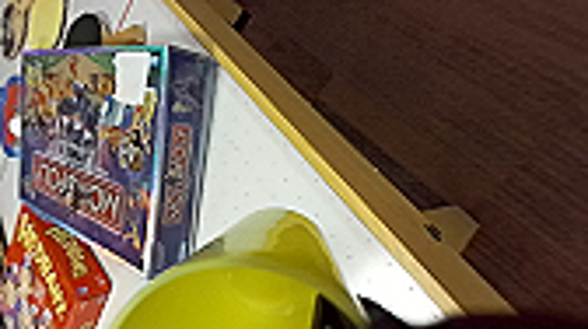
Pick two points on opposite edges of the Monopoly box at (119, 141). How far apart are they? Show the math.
Actual size ≈ 25.5 cm
Edges: (119, 47), (119, 253)
Size in pixels = 253 - 47 = 206 px
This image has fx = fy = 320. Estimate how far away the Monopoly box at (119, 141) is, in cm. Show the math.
Depth = focal length × actual size / size in pixels = 320 × 25.5 / 206 = 39.6 cm
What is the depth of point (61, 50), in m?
0.462
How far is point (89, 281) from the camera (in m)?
0.512
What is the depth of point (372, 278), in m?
0.284
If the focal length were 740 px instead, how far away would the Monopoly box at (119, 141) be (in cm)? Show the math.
Depth = focal length × actual size / size in pixels = 740 × 25.5 / 206 = 91.6 cm
